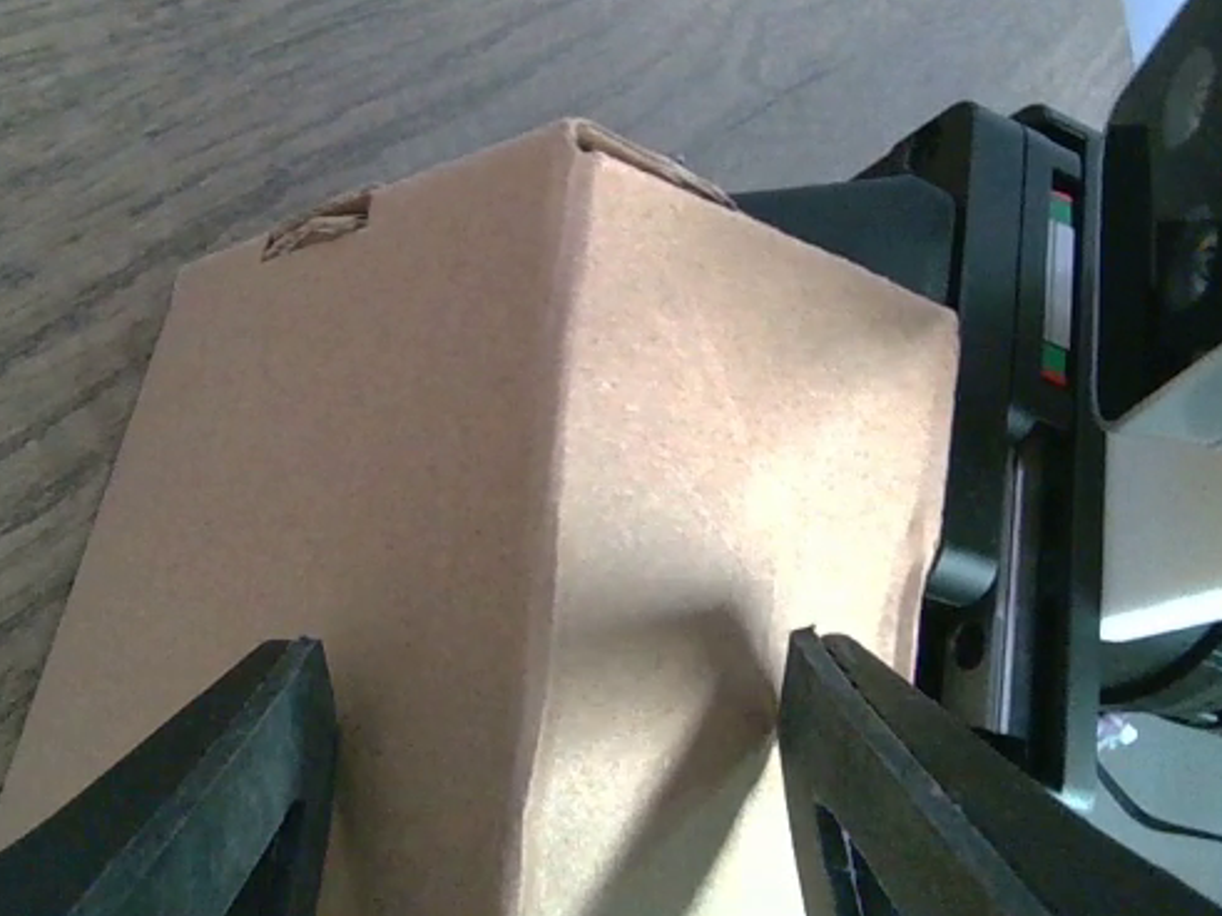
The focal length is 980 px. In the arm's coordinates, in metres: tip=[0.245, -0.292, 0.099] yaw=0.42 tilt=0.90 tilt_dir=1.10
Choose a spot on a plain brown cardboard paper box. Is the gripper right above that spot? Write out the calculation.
Plain brown cardboard paper box: at (528, 429)
Going straight down, the gripper lands at: (558, 694)
Error right in the image ≈ -0.011 m
Error up in the image ≈ 0.027 m
Image right, in the arm's axes = (cos(yaw), sin(yaw)) = (cos(0.42), sin(0.42)) = (0.913, 0.408)
Image up, in the arm's axes = (-sin(yaw), cos(yaw)) = (-0.408, 0.913)
Move = error right · image right + error up · image up = -0.011 · (0.913, 0.408) + 0.027 · (-0.408, 0.913) = (-0.021, 0.020) m
Target = tip + move = (0.245, -0.292) + (-0.021, 0.020) = (0.224, -0.272) m
Length of the move = √((-0.021)² + 0.020²) = 0.029 m
Lined up (within 0.02 m)? 0.029 ≥ 0.02, so no
